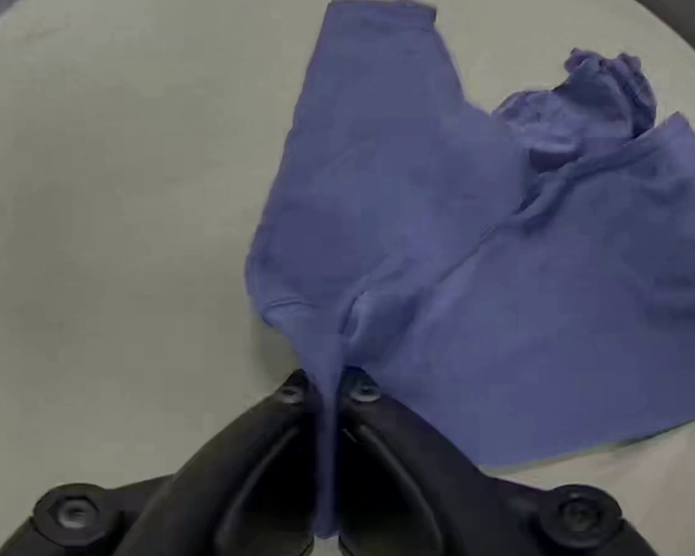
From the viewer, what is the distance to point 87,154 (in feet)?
0.660

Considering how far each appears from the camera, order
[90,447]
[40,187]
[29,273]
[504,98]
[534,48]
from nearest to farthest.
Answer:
[90,447] → [29,273] → [40,187] → [504,98] → [534,48]

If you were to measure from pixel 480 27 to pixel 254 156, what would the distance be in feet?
1.107

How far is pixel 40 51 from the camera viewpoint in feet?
0.893

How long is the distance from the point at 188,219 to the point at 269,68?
0.530 ft

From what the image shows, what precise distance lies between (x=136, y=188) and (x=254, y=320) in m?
0.120

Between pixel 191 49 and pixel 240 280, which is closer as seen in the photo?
pixel 240 280

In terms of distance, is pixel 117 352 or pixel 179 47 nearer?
pixel 117 352

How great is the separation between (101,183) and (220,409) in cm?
16.8

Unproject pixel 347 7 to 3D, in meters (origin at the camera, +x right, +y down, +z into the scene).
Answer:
(0.004, -0.277, 0.289)

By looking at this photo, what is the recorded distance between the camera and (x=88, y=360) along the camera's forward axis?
0.480 feet

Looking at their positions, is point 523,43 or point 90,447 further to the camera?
point 523,43

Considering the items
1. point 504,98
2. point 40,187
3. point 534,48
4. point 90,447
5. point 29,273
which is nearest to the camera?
point 90,447

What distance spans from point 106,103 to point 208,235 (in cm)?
18.5

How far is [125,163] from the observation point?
0.655 feet

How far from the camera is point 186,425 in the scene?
14.2 centimetres

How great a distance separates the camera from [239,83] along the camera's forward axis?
24.3 cm

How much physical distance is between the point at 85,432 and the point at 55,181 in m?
0.179

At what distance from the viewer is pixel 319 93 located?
237mm

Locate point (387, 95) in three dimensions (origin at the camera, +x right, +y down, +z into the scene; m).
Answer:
(0.032, -0.136, 0.237)

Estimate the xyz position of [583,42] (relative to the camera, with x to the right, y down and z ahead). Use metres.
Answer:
(0.366, -0.328, 0.363)

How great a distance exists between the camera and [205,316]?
165 mm

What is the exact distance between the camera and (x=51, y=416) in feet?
0.428
